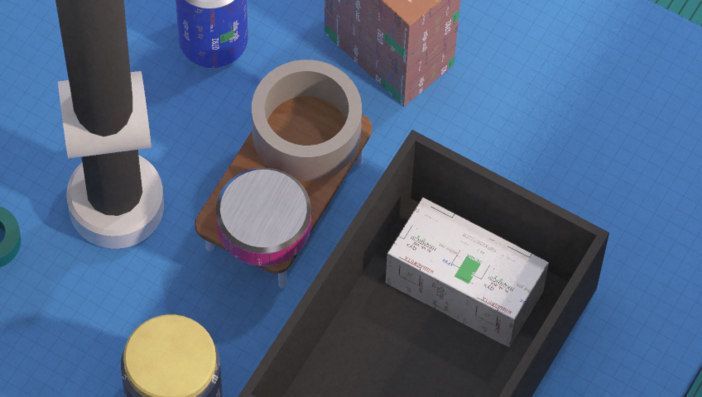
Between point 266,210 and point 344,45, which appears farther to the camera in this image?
point 344,45

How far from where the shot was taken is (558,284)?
2.63 metres

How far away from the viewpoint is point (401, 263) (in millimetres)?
2575

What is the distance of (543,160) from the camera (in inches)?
106.02

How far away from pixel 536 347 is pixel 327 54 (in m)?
0.41

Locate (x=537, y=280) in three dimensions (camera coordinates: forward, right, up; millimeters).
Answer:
(2564, 166, -73)

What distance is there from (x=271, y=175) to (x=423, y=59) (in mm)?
198

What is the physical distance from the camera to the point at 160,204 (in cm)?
263.2

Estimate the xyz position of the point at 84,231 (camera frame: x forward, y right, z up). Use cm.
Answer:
(263.1, -24.3, -3.1)

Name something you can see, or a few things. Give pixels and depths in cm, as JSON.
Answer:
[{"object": "jar", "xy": [170, 360], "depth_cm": 248.0}, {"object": "can", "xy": [263, 217], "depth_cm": 255.4}]

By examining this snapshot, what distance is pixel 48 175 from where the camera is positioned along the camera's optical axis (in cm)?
267.8

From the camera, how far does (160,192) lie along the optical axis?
2.63 m

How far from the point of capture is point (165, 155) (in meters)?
2.69

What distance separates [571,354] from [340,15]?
0.39 meters

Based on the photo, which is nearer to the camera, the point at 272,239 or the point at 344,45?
the point at 272,239

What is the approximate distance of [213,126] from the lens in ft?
8.87

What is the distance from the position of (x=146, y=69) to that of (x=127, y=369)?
0.37m
